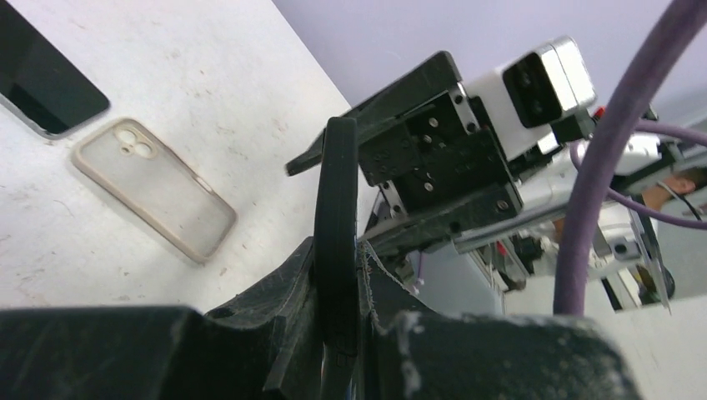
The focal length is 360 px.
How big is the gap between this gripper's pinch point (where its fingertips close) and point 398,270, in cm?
49.1

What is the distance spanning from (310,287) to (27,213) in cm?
28.0

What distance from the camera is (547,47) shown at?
0.634 feet

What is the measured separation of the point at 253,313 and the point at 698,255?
3.193 m

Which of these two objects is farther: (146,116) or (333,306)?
(146,116)

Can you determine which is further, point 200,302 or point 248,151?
point 248,151

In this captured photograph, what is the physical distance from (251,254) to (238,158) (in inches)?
4.96

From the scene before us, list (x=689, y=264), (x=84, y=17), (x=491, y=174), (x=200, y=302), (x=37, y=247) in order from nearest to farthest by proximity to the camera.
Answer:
(x=491, y=174) → (x=37, y=247) → (x=200, y=302) → (x=84, y=17) → (x=689, y=264)

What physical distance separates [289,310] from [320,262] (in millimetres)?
26

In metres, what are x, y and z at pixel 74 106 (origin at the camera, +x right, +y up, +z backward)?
(-0.243, 0.086, -0.313)

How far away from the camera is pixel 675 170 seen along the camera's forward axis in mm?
428

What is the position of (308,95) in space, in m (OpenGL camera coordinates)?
(-0.077, 0.198, -0.654)

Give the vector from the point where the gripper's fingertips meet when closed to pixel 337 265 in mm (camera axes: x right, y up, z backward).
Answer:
(1, 0, 48)

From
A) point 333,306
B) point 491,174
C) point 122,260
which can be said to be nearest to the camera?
point 333,306

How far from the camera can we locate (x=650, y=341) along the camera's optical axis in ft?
7.454

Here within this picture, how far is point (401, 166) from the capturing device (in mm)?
263

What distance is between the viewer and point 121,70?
1.220 ft

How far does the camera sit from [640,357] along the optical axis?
2256 millimetres

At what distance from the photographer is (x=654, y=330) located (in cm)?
229.2

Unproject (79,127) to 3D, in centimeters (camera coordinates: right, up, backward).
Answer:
(-23.9, 6.7, -31.3)

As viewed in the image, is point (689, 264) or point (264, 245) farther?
point (689, 264)

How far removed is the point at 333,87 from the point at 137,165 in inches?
18.92

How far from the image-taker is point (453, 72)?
0.218 m

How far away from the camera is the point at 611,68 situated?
68.5cm

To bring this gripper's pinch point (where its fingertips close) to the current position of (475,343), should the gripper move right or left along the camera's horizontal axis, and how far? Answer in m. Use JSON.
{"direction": "right", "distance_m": 0.016}

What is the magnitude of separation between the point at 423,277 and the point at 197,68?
20.96 inches

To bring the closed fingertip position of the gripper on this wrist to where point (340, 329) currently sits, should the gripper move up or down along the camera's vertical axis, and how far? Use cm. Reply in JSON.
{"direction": "down", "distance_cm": 2.0}
